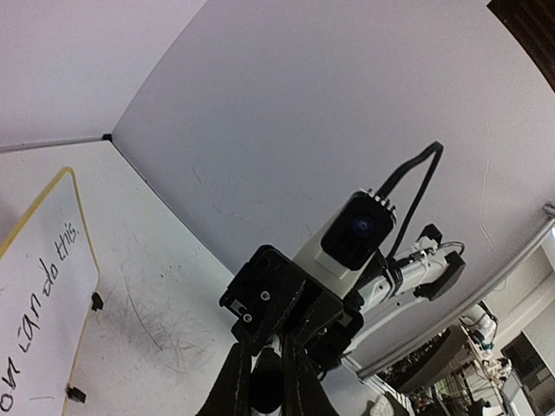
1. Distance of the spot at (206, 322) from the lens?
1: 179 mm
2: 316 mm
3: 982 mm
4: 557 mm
4
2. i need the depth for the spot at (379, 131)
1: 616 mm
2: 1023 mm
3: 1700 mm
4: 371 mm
1
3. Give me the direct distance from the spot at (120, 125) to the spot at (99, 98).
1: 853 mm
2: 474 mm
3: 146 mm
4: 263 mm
3
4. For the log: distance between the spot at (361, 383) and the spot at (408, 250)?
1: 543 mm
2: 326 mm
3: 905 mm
1
